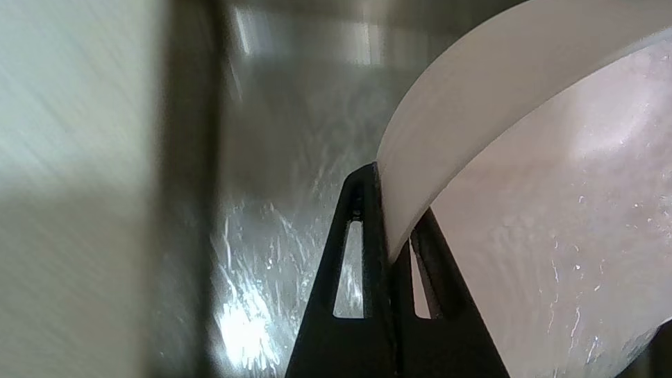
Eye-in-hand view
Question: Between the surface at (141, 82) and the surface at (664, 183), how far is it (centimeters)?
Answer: 22.0 cm

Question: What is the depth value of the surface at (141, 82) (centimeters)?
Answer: 21.8 cm

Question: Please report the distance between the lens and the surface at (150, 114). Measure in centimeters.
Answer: 21.8 cm

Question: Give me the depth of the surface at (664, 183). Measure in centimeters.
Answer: 14.7 cm

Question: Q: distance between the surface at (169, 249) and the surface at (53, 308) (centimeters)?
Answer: 5.6 cm

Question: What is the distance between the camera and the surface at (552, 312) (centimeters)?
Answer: 15.9 cm

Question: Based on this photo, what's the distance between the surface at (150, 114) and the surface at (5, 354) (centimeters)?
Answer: 12.6 cm

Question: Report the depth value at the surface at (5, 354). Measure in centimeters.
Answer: 19.3 cm

